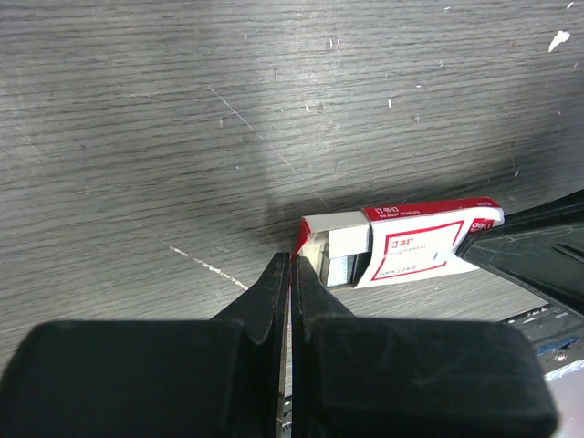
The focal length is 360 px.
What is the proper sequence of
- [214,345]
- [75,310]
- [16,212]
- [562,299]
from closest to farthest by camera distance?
[214,345] → [16,212] → [75,310] → [562,299]

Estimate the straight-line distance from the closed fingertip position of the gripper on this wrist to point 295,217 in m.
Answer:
0.02

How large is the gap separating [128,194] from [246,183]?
0.137 ft

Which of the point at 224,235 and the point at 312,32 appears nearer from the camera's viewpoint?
the point at 312,32

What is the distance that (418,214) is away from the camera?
0.15 m

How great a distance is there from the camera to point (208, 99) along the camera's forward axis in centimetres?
11.5

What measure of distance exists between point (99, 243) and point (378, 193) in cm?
11.5

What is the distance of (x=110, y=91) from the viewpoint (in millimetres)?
105

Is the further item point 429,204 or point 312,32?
point 429,204

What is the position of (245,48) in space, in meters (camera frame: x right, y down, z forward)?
(-0.015, -0.054, 0.111)

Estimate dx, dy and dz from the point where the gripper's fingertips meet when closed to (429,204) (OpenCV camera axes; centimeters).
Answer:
(6.2, -2.4, 0.6)

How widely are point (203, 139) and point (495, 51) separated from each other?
12.3 centimetres

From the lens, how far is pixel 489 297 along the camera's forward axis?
9.59 inches

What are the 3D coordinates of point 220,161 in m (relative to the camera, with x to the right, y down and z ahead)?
(-0.026, -0.021, 0.127)

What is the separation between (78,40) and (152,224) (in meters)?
0.06

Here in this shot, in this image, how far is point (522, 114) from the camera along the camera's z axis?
0.17 meters

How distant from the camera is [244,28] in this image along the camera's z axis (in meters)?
0.11

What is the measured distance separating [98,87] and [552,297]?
7.79 inches

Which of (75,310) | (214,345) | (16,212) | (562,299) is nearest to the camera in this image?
(214,345)

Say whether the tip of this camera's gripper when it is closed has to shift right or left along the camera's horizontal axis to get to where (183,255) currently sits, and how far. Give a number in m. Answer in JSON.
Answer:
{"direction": "left", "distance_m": 0.041}

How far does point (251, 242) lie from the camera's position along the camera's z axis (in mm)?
150

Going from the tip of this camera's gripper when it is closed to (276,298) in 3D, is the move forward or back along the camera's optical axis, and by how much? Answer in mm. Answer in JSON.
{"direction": "back", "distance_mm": 55}

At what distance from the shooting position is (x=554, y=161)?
193 mm

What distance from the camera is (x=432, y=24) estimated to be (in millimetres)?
128

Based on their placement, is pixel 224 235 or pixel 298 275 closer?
pixel 298 275

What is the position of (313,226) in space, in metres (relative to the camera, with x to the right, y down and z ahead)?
(0.008, 0.002, 0.142)
